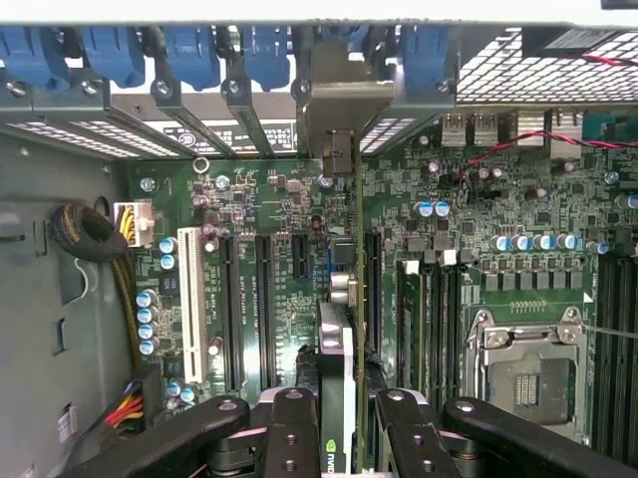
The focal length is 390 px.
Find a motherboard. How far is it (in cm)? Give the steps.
Pixel: (481, 281)
Edge pixels: (135, 258), (599, 295)
Apparent span = sqrt((599 - 135)^2 + (295 - 258)^2) = 465 px
True span ≈ 27.7 cm
Distance from the camera = focal length * true span / apparent span = 390 * 27.7 / 465 = 23.2 cm
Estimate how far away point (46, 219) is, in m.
0.160
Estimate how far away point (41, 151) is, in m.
0.156
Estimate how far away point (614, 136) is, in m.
0.227
